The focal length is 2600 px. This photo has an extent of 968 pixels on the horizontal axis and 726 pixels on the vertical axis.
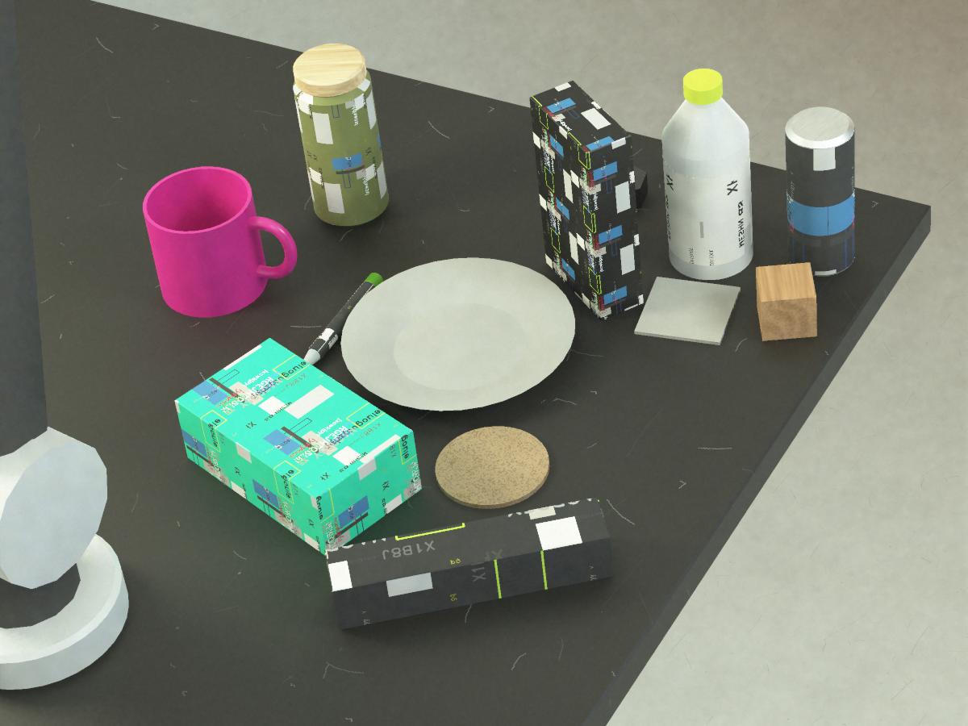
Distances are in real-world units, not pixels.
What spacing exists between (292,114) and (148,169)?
0.460 feet

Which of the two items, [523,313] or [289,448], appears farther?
[523,313]

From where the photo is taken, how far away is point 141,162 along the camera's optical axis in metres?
2.28

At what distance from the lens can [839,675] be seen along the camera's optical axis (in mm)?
2566

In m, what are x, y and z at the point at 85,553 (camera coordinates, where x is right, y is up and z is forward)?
(-0.286, -0.137, 1.862)

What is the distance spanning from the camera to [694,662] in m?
2.60

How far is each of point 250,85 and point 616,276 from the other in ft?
1.59

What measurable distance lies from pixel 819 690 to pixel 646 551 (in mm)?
750

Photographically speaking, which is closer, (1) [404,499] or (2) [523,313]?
(1) [404,499]

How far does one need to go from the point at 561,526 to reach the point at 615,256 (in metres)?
0.28

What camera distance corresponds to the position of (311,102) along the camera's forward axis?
6.874 feet

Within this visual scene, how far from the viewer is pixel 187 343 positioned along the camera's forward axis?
208.5 centimetres

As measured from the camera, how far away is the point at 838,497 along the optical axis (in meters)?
2.75

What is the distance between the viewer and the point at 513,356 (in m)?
2.03

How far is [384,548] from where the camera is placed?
1829 millimetres

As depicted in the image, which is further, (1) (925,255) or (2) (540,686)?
(1) (925,255)

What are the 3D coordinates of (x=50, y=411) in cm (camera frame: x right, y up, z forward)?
(-34.0, -3.8, 203.7)
